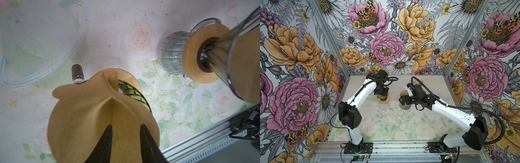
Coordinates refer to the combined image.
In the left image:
Operator: The spot at pixel column 51, row 90 nearer to the lens than the spot at pixel column 216, row 114?
Robot: Yes
Operator: Is it more than 55 cm from the camera to the spot at pixel column 124, row 54?
Robot: No
Operator: Give me the range from the camera to the spot at pixel column 49, row 28.
Robot: 22 cm
Operator: What's the z-distance of the spot at pixel column 185, row 114 from the camera?
Robot: 32 cm
